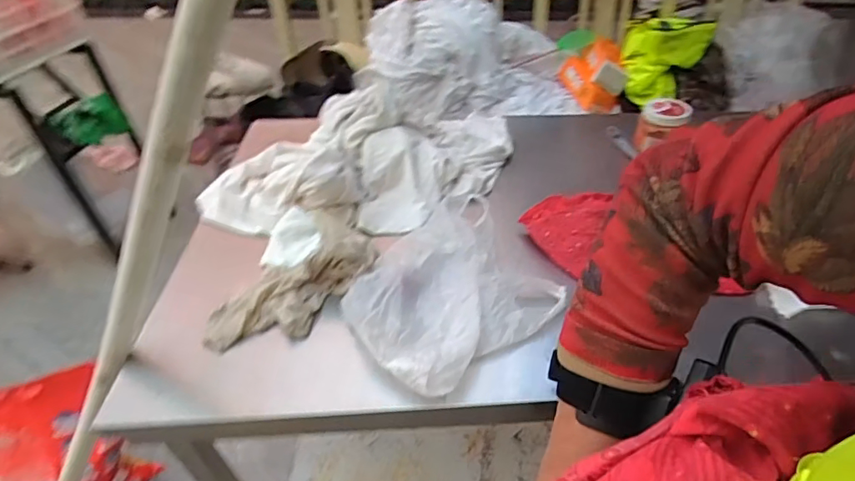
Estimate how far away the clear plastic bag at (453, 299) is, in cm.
79.6
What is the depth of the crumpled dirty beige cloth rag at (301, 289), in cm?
80.5
